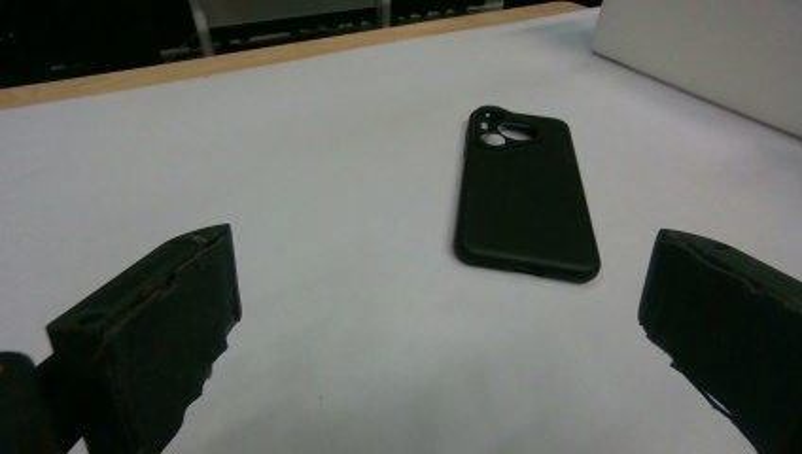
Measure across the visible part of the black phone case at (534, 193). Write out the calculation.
Real size ≈ 7.7 cm
Edge pixels: (460, 185), (586, 200)
Size in pixels = sqrt((586 - 460)^2 + (200 - 185)^2) = 127 px
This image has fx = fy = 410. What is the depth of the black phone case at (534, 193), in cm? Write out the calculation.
Depth = focal length * real size / size in pixels = 410 * 7.7 / 127 = 24.9 cm
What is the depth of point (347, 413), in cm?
16.2
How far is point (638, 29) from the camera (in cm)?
39.9
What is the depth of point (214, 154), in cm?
28.3
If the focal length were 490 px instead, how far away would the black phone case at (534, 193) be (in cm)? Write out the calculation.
Depth = focal length * real size / size in pixels = 490 * 7.7 / 127 = 29.7 cm
